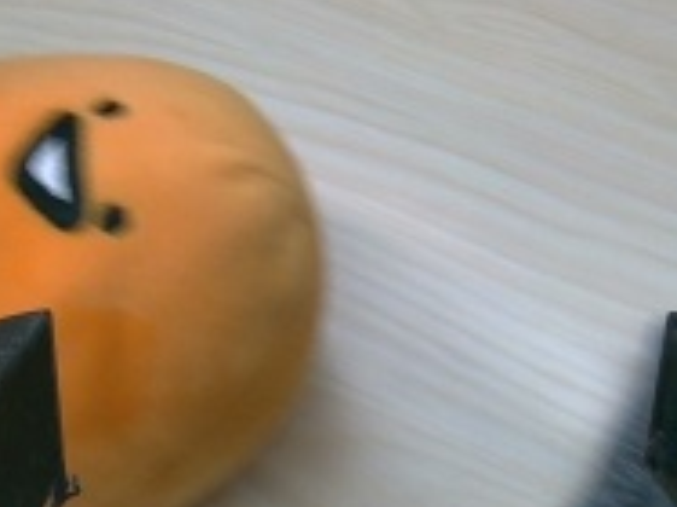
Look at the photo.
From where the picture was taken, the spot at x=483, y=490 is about 8.3 inches away.
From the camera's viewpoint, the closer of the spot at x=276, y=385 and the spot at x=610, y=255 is the spot at x=276, y=385.
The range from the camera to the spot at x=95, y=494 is 6.2 inches.
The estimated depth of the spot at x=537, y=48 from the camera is 12.0 inches.
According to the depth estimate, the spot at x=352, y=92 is 11.9 inches from the camera.
